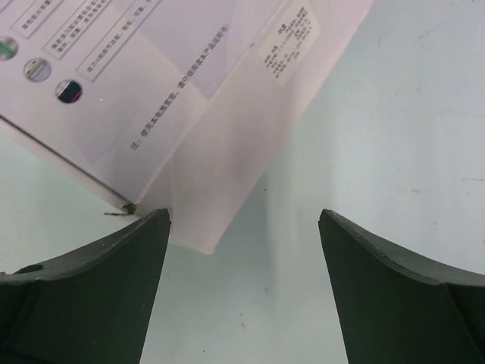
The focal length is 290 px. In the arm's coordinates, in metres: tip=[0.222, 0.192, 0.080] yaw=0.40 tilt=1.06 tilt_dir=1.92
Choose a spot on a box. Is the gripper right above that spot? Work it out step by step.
Box: pixel (164, 102)
Where the gripper would land: (243, 225)
Error right in the picture ≈ -0.046 m
Error up in the picture ≈ 0.063 m
Picture right, in the arm's axes = (cos(yaw), sin(yaw)) = (cos(0.40), sin(0.40)) = (0.921, 0.389)
Picture up, in the arm's axes = (-sin(yaw), cos(yaw)) = (-0.389, 0.921)
Move = error right × picture right + error up × picture up = -0.046 × (0.921, 0.389) + 0.063 × (-0.389, 0.921) = (-0.067, 0.040) m
Target = tip + move = (0.222, 0.192) + (-0.067, 0.040) = (0.155, 0.232) m
Distance to move = √((-0.067)² + 0.040²) = 0.078 m
Lined up (within 0.02 m)? 0.078 ≥ 0.02, so no
